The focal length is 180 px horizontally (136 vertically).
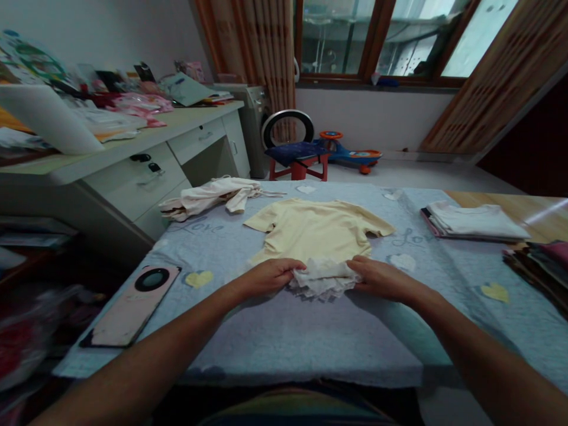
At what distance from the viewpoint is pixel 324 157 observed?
50.66 inches

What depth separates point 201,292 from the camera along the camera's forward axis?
385mm

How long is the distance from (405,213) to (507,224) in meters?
0.231

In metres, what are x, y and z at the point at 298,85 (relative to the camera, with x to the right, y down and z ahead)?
(0.138, -1.603, 1.687)

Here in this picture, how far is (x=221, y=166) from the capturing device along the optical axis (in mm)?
1261

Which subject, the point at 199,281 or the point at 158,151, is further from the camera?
the point at 158,151

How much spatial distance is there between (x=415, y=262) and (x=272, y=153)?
42.94 inches

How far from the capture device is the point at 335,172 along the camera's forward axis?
1.834 metres

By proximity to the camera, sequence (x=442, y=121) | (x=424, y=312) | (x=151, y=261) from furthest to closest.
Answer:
(x=442, y=121) → (x=151, y=261) → (x=424, y=312)

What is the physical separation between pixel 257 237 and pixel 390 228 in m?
0.372

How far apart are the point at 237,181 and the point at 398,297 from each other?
0.583m

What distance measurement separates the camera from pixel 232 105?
3.408ft

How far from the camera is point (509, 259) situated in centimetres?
38.3

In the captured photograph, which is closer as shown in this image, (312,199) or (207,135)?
(312,199)

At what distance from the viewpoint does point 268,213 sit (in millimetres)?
572

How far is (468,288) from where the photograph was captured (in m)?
0.345

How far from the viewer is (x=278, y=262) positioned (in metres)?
0.328

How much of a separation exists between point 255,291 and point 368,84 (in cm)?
228.7

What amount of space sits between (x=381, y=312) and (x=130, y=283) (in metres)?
0.500

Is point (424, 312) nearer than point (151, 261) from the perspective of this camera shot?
Yes

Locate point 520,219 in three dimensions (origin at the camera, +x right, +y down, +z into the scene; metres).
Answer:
(0.751, 0.027, 0.521)

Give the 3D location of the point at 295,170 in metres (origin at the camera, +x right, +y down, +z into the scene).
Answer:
(0.072, -0.354, 1.139)

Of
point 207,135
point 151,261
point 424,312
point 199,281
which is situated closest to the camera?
point 424,312
